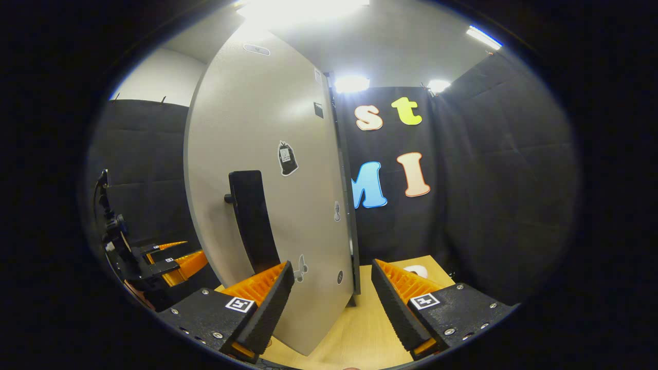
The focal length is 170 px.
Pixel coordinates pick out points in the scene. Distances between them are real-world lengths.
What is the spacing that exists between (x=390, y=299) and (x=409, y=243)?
3.016ft

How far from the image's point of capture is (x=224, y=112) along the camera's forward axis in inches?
4.90

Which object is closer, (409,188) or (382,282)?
(382,282)

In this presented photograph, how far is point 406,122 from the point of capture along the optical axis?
0.932m

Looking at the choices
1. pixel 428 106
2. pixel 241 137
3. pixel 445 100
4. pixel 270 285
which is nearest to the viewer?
pixel 270 285

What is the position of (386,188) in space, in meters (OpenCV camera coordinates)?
(0.326, -0.005, 0.898)

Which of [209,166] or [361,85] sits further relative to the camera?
[361,85]

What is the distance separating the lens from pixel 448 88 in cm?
71.1

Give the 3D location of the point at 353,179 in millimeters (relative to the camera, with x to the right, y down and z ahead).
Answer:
(139, -61, 932)

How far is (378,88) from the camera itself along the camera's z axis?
978mm

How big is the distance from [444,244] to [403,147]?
0.753m

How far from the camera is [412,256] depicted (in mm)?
835

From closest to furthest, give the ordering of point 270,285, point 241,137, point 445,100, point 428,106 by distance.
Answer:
point 270,285
point 241,137
point 445,100
point 428,106

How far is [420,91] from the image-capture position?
3.030ft

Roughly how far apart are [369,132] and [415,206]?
57.9 centimetres

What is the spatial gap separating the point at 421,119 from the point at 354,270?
110.3 cm

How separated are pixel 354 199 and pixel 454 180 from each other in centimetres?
63.1

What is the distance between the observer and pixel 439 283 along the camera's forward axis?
1.563 ft

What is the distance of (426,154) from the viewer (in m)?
0.880

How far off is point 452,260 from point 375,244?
0.593 m

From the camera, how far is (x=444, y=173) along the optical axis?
0.826 m

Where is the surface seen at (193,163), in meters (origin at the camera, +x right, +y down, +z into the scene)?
(-0.111, -0.023, 0.098)
